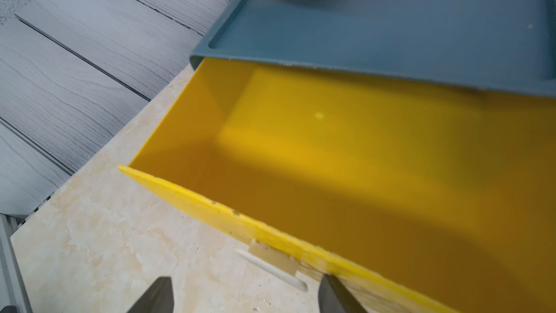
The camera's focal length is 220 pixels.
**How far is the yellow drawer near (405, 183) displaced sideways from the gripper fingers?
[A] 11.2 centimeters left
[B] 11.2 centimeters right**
B

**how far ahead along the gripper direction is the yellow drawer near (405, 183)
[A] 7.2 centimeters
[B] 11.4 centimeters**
A

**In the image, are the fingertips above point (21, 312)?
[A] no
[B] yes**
B

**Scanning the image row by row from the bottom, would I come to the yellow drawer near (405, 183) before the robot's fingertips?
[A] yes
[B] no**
B

